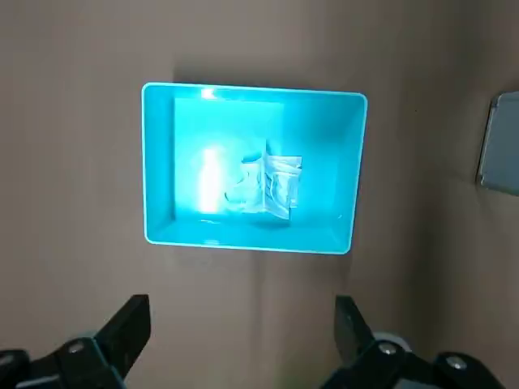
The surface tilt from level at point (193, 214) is 1 deg.
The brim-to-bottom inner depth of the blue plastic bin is 3.8 inches.
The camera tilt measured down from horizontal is 79 deg.
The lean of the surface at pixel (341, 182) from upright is 5 deg.
